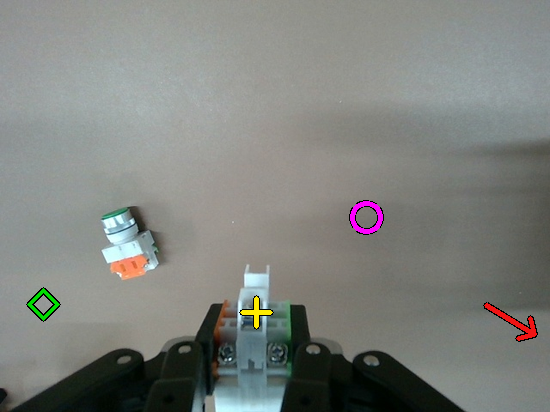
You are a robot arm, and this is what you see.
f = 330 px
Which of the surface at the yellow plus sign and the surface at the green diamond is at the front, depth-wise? surface at the yellow plus sign
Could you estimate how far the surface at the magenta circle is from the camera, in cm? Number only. 32
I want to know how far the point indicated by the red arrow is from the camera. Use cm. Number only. 35
